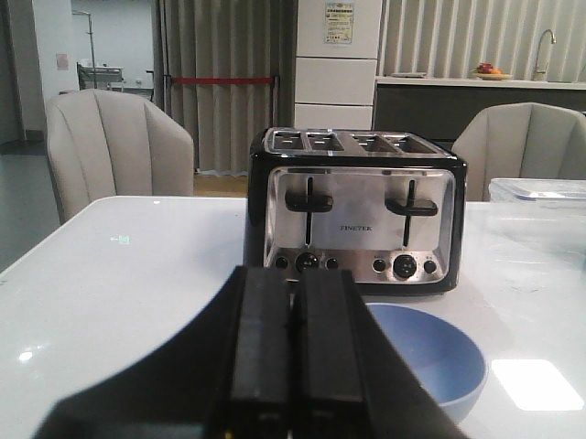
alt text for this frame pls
A wrist-camera view of a white table with kitchen items on it and chairs behind.
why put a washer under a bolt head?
It spreads the clamping load and protects the surface underneath.
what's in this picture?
A black and silver toaster and a blue bowl sit on a white table, with a dark gripper in the foreground and beige chairs and a counter behind.
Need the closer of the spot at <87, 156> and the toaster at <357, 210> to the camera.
Pretty sure it's the toaster at <357, 210>.
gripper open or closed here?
It looks closed, with the dark fingers close together.
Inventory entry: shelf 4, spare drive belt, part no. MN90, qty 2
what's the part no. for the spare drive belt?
MN90
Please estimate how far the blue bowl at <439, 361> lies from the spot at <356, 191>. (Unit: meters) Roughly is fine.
Around 0.20 m.
